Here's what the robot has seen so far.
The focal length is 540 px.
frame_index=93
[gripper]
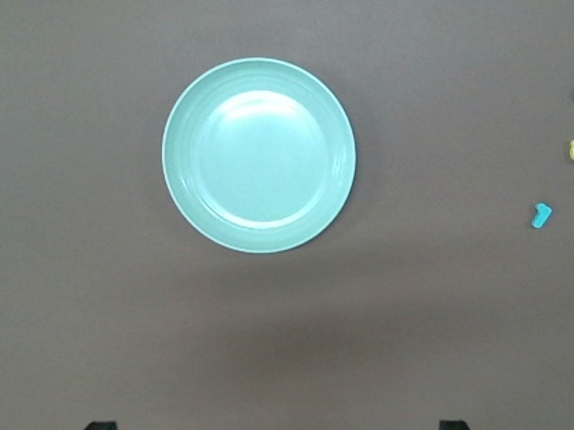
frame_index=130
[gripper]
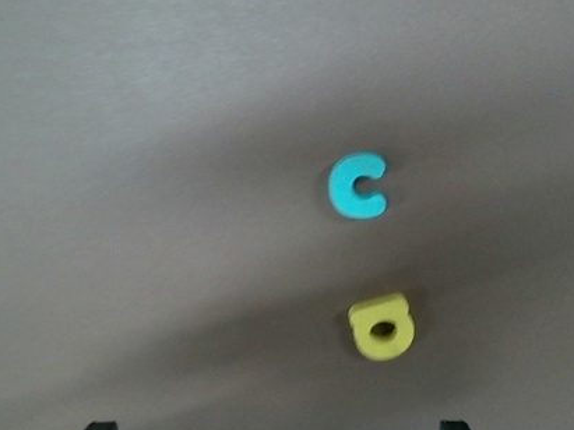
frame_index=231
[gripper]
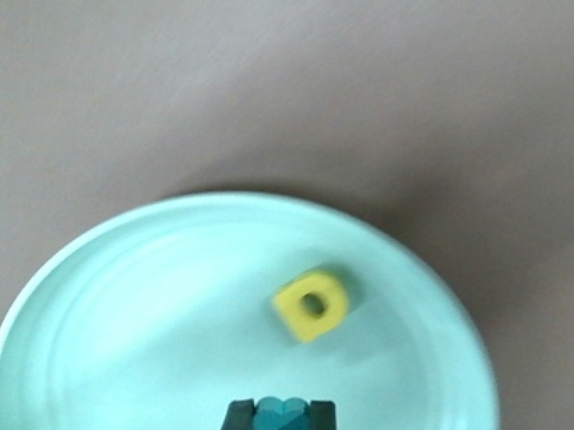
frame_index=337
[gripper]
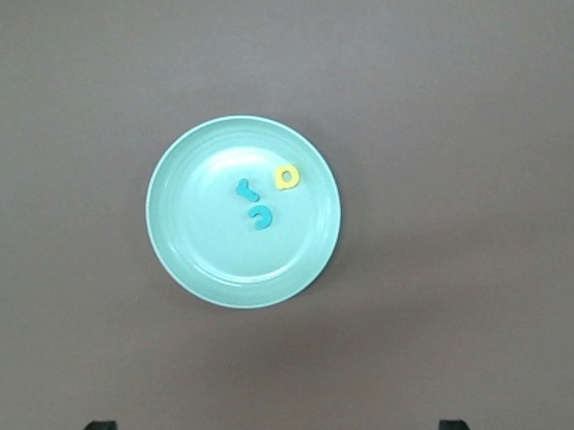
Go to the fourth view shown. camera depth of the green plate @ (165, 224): 56.5 cm
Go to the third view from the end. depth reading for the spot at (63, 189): 21.2 cm
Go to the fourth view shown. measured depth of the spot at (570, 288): 57.3 cm
